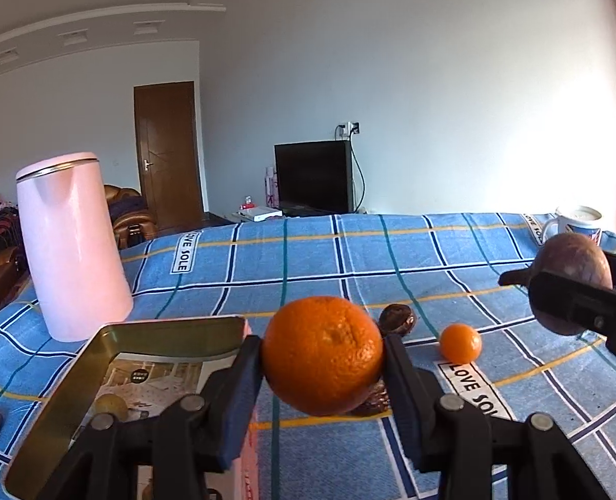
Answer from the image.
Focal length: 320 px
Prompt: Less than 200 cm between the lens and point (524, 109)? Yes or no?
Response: yes

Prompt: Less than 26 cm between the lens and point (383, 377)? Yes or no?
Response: yes

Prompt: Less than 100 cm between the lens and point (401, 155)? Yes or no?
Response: no

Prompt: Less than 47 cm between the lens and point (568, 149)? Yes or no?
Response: no

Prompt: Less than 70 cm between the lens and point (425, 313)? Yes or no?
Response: yes

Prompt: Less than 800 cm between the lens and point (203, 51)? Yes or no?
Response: yes

